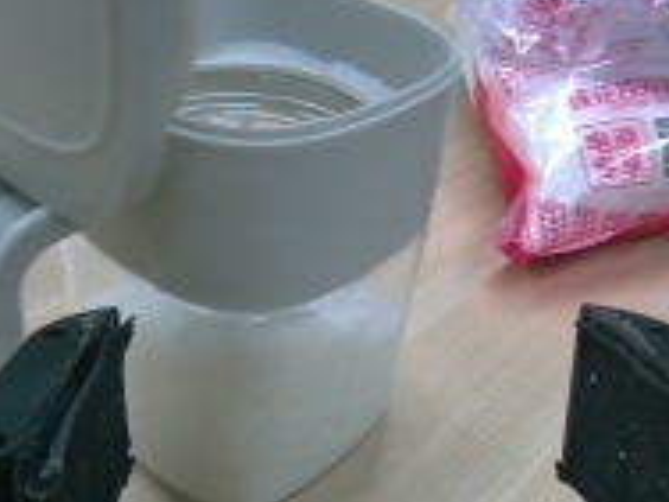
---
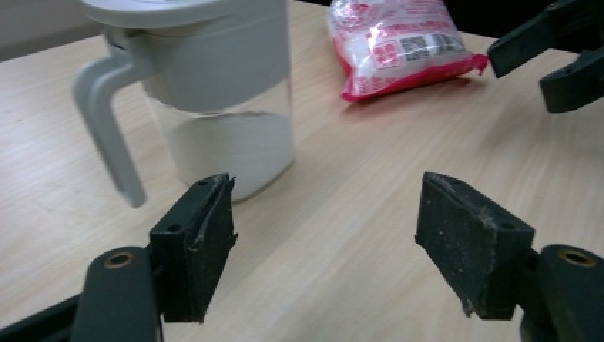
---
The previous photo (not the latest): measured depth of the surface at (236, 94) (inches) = 7
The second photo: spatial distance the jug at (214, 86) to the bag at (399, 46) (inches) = 7
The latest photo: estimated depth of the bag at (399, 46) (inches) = 10
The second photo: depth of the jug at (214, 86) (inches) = 5
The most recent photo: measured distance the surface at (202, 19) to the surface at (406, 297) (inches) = 6
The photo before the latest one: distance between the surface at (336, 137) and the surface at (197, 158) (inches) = 1
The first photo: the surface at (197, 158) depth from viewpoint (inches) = 5
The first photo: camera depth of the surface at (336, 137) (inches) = 5
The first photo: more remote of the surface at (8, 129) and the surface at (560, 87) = surface at (560, 87)
